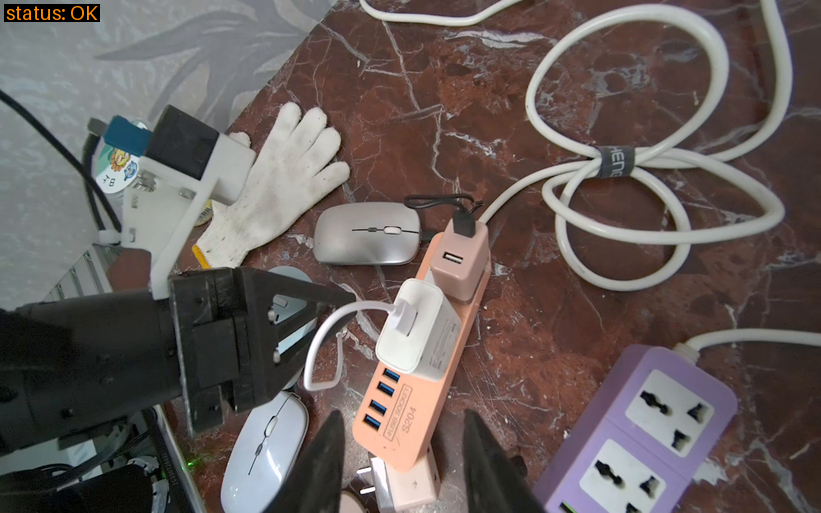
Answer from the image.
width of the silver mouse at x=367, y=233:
56 mm
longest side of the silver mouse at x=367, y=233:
102 mm
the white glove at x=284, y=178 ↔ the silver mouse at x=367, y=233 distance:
136 mm
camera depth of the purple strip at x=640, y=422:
177 mm
